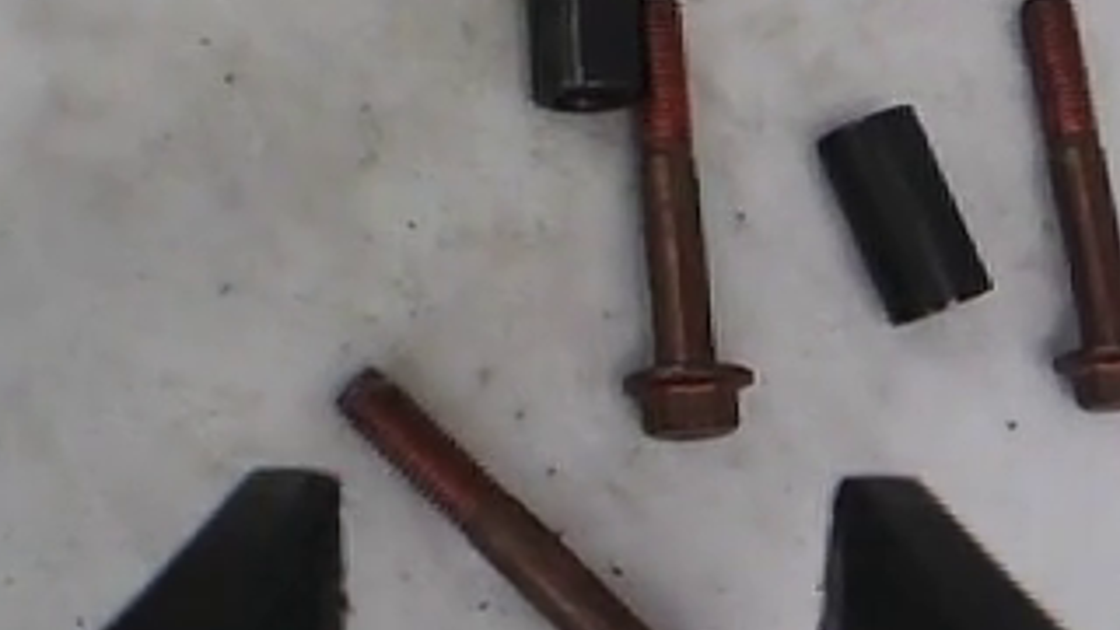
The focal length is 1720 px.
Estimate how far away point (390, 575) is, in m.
0.255
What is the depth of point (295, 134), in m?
0.268
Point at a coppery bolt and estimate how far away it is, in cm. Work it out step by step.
Pixel: (687, 390)
Endpoints: (689, 75), (689, 439)
Apparent size = 439 - 75 = 364 px
Actual size ≈ 5.9 cm
Depth = focal length · actual size / apparent size = 1720 · 5.9 / 364 = 27.9 cm
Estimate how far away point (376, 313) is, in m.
0.264
